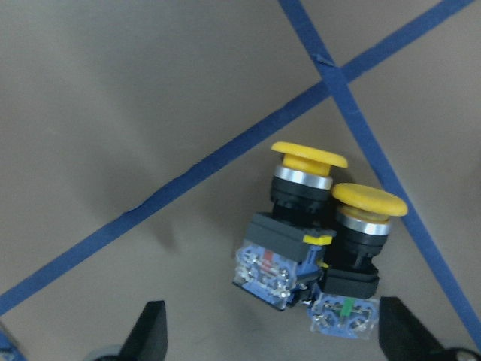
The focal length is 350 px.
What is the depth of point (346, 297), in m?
0.182
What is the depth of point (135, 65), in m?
0.189
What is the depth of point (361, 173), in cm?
20.5
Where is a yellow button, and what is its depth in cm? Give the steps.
Location: (363, 197)
Endpoints: (332, 190), (406, 208)
Apparent size = sqrt((406 - 332)^2 + (208 - 190)^2) = 76 px
Actual size: about 3.7 cm
Distance from the camera = focal length * actual size / apparent size = 350 * 3.7 / 76 = 17.0 cm
